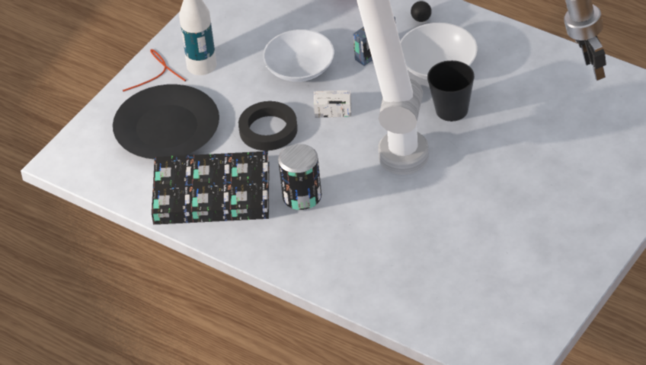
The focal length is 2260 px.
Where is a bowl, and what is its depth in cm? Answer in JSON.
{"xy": [436, 46], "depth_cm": 451.0}
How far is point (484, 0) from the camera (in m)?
5.53
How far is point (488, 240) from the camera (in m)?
4.15
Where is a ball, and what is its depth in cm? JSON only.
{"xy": [420, 11], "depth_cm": 454.5}
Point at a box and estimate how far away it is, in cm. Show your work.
Location: (332, 103)
Opposite edges: (314, 104), (350, 104)
Span in pixels = 350 − 314 = 36 px
Physical span ≈ 7.1 cm
Distance = focal length × physical span ÷ span in pixels = 2260 × 7.1 ÷ 36 = 445.7 cm
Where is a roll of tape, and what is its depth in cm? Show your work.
Location: (270, 139)
Opposite edges: (238, 125), (296, 125)
Span in pixels = 296 − 238 = 58 px
Physical span ≈ 11.2 cm
Distance = focal length × physical span ÷ span in pixels = 2260 × 11.2 ÷ 58 = 436.4 cm
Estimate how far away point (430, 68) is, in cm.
447.5
